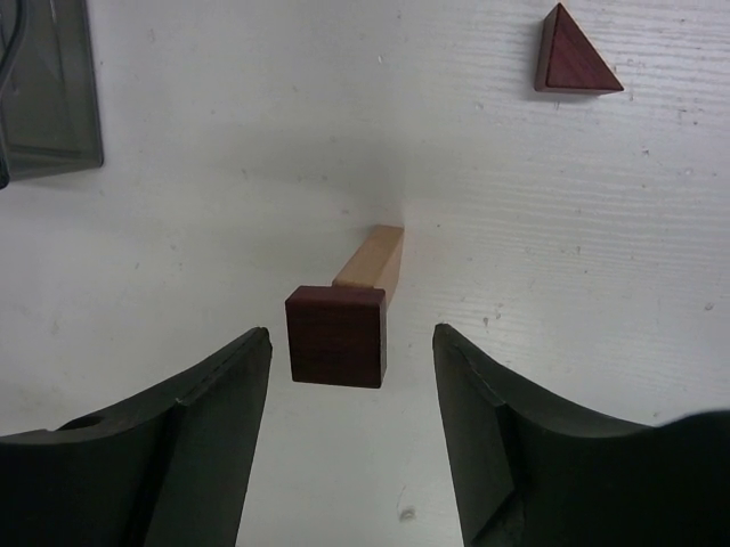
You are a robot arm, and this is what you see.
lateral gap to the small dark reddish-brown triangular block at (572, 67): right 0.083 m
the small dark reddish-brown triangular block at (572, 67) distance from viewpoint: 0.169 m
